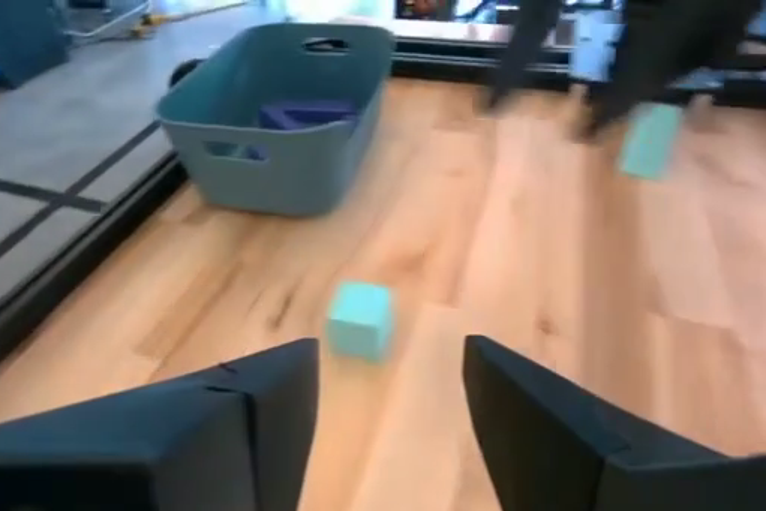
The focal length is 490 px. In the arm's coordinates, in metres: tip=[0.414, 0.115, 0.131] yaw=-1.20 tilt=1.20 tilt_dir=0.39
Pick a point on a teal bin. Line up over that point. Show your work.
Teal bin: pixel (269, 171)
Where the gripper would land: below the image
Gap right in the image ≈ -0.067 m
Gap up in the image ≈ 0.231 m
Image right, in the arm's axes = (cos(yaw), sin(yaw)) = (cos(-1.20), sin(-1.20)) = (0.362, -0.932)
Image up, in the arm's axes = (-sin(yaw), cos(yaw)) = (0.932, 0.362)
Move = gap right × image right + gap up × image up = -0.067 × (0.362, -0.932) + 0.231 × (0.932, 0.362) = (0.191, 0.146) m
Target = tip + move = (0.414, 0.115) + (0.191, 0.146) = (0.605, 0.261) m
Length of the move = √(0.191² + 0.146²) = 0.240 m
Lined up before moving (within 0.02 m)? 0.240 ≥ 0.02, so no
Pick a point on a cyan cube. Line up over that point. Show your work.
Cyan cube: pixel (362, 306)
Where the gripper would land: below the image
Gap right in the image ≈ -0.006 m
Gap up in the image ≈ 0.117 m
Image right, in the arm's axes = (cos(yaw), sin(yaw)) = (cos(-1.20), sin(-1.20)) = (0.362, -0.932)
Image up, in the arm's axes = (-sin(yaw), cos(yaw)) = (0.932, 0.362)
Move = gap right × image right + gap up × image up = -0.006 × (0.362, -0.932) + 0.117 × (0.932, 0.362) = (0.107, 0.048) m
Target = tip + move = (0.414, 0.115) + (0.107, 0.048) = (0.521, 0.163) m
Length of the move = √(0.107² + 0.048²) = 0.117 m
Lined up before moving (within 0.02 m)? 0.117 ≥ 0.02, so no
